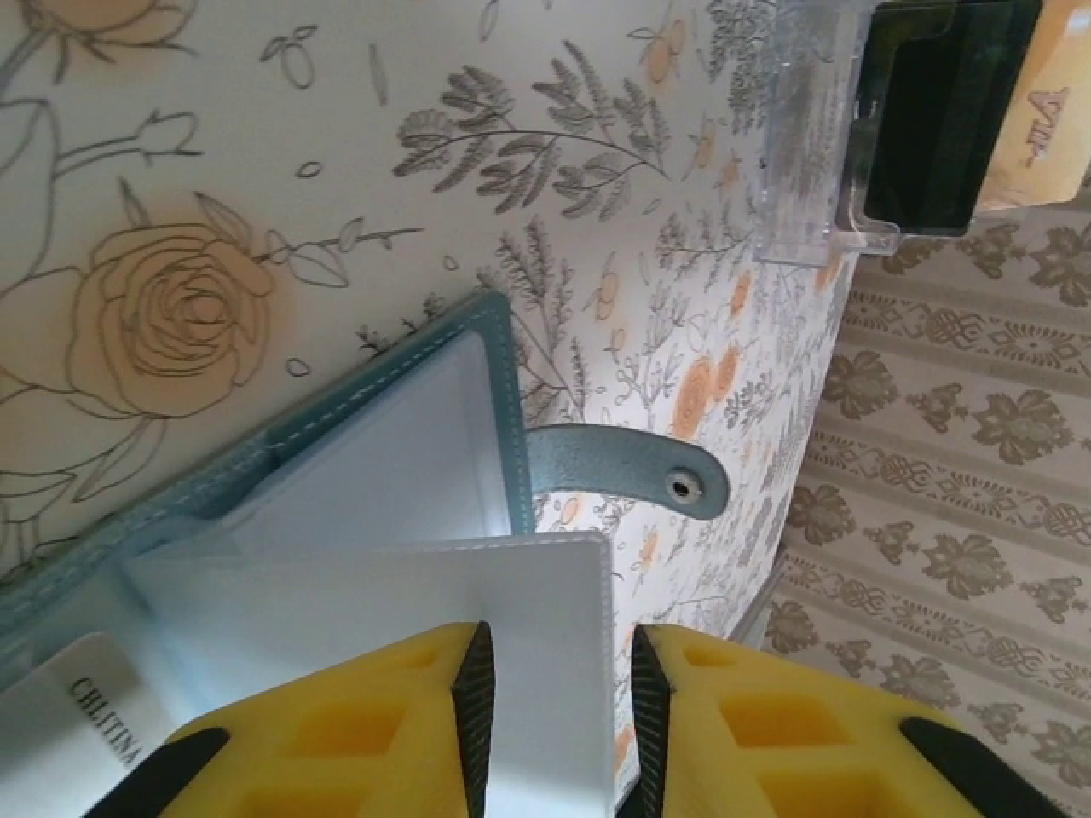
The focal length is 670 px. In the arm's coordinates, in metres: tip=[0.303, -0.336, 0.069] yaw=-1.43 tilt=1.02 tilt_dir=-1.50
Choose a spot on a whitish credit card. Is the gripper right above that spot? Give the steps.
Whitish credit card: at (77, 709)
Going straight down, the gripper lands at: (564, 653)
Offset right in the image ~ -0.042 m
Offset up in the image ~ 0.005 m (measured in the arm's xy plane; from this camera angle, the point appears below the landing spot)
Image right, in the arm's axes = (cos(yaw), sin(yaw)) = (cos(-1.43), sin(-1.43)) = (0.140, -0.990)
Image up, in the arm's axes = (-sin(yaw), cos(yaw)) = (0.990, 0.140)
Move = offset right * image right + offset up * image up = -0.042 * (0.140, -0.990) + 0.005 * (0.990, 0.140) = (-0.001, 0.042) m
New position = tip + move = (0.303, -0.336) + (-0.001, 0.042) = (0.302, -0.294) m
Length of the move = sqrt((-0.001)**2 + 0.042**2) = 0.042 m
Lined up (within 0.02 m)? 0.042 >= 0.02, so no
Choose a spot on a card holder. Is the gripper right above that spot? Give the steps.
Card holder: at (256, 469)
Going straight down, the gripper lands at: (564, 653)
Offset right in the image ~ -0.009 m
Offset up in the image ~ 0.020 m
Image right, in the arm's axes = (cos(yaw), sin(yaw)) = (cos(-1.43), sin(-1.43)) = (0.140, -0.990)
Image up, in the arm's axes = (-sin(yaw), cos(yaw)) = (0.990, 0.140)
Move = offset right * image right + offset up * image up = -0.009 * (0.140, -0.990) + 0.020 * (0.990, 0.140) = (0.019, 0.012) m
New position = tip + move = (0.303, -0.336) + (0.019, 0.012) = (0.322, -0.324) m
Length of the move = sqrt(0.019**2 + 0.012**2) = 0.022 m
Lined up (within 0.02 m)? 0.022 >= 0.02, so no
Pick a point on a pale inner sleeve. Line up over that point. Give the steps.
Pale inner sleeve: at (427, 597)
Going straight down, the gripper lands at: (564, 653)
Offset right in the image ~ -0.009 m
Offset up in the image ~ 0.010 m
Image right, in the arm's axes = (cos(yaw), sin(yaw)) = (cos(-1.43), sin(-1.43)) = (0.140, -0.990)
Image up, in the arm's axes = (-sin(yaw), cos(yaw)) = (0.990, 0.140)
Move = offset right * image right + offset up * image up = -0.009 * (0.140, -0.990) + 0.010 * (0.990, 0.140) = (0.009, 0.010) m
New position = tip + move = (0.303, -0.336) + (0.009, 0.010) = (0.312, -0.326) m
Length of the move = sqrt(0.009**2 + 0.010**2) = 0.013 m
Lined up before the move (within 0.02 m)? 0.013 < 0.02, so yes
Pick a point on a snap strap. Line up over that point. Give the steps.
Snap strap: at (640, 472)
Going straight down, the gripper lands at: (564, 653)
Offset right in the image ~ 0.071 m
Offset up in the image ~ -0.019 m (measured in the arm's xy plane; from this camera angle, the point appears above the landing spot)
Image right, in the arm's axes = (cos(yaw), sin(yaw)) = (cos(-1.43), sin(-1.43)) = (0.140, -0.990)
Image up, in the arm's axes = (-sin(yaw), cos(yaw)) = (0.990, 0.140)
Move = offset right * image right + offset up * image up = 0.071 * (0.140, -0.990) + (-0.019) * (0.990, 0.140) = (-0.009, -0.073) m
New position = tip + move = (0.303, -0.336) + (-0.009, -0.073) = (0.294, -0.409) m
Length of the move = sqrt((-0.009)**2 + (-0.073)**2) = 0.074 m
Lined up before the move (within 0.02 m)? 0.074 >= 0.02, so no
